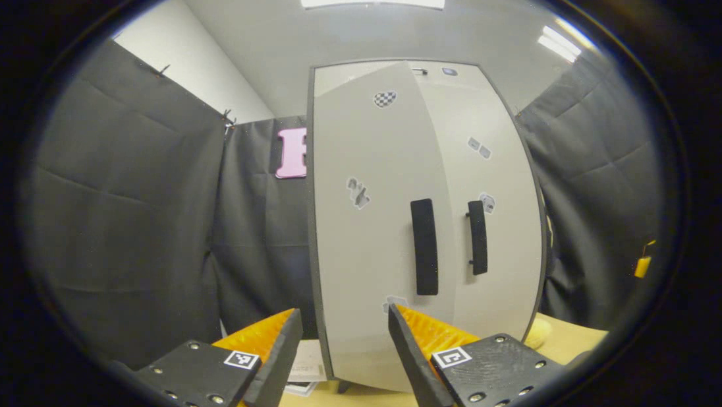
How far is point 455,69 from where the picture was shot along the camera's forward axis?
0.48m

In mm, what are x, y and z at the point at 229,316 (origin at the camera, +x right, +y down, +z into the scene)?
(-617, 628, 732)

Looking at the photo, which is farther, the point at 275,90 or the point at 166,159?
the point at 275,90

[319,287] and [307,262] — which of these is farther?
[307,262]

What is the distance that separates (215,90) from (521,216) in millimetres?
2243

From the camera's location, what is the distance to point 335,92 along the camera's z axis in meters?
0.49

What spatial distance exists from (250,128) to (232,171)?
34.2 centimetres

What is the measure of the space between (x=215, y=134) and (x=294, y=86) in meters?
1.73

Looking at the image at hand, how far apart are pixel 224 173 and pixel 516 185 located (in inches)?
47.94

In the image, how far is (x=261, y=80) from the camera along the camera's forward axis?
6.401ft

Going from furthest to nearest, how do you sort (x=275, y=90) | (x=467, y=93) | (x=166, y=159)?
(x=275, y=90) > (x=166, y=159) > (x=467, y=93)

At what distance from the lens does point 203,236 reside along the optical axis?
0.77m

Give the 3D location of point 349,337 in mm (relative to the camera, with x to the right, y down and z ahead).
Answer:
(-16, 311, 351)

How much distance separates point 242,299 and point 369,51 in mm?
2634

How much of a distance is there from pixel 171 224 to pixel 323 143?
2.478 ft

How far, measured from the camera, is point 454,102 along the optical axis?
425 millimetres

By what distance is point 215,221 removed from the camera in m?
0.85

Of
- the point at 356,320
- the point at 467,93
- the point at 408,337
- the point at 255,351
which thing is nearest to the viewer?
the point at 255,351

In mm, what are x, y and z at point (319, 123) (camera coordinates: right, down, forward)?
(-99, -222, 474)

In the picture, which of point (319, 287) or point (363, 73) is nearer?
point (319, 287)

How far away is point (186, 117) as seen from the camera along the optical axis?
724mm

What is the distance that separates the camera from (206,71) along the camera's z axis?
112.6 cm

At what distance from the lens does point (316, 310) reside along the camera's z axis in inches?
15.46
